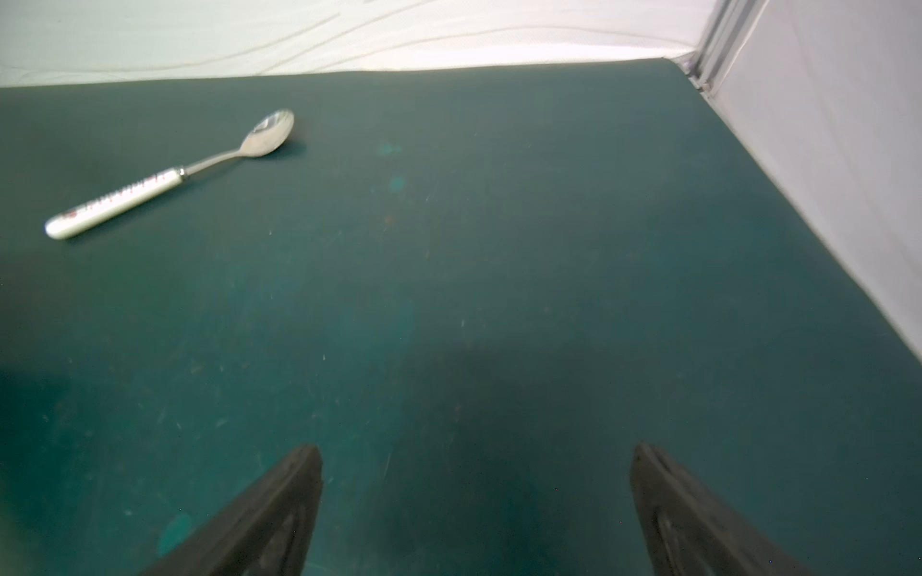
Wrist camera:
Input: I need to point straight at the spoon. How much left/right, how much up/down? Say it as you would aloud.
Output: left eighteen centimetres / up seven centimetres
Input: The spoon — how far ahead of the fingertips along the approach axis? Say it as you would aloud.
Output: twenty-five centimetres
